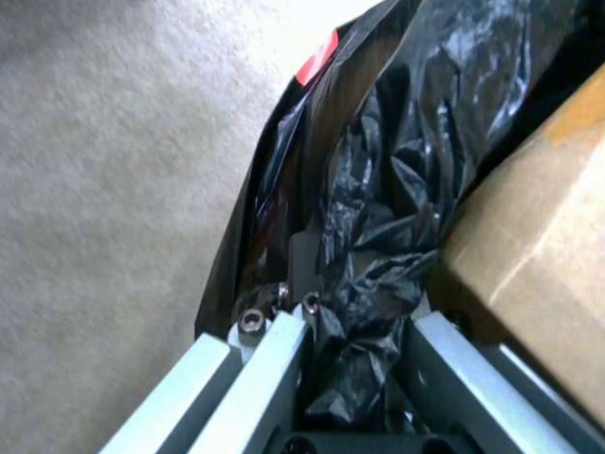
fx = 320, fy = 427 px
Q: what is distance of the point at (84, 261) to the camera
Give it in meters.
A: 0.362 m.
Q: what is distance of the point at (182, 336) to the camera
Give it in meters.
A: 0.398 m.
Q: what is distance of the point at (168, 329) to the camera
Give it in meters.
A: 0.391 m.
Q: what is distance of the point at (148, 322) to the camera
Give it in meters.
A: 0.381 m.
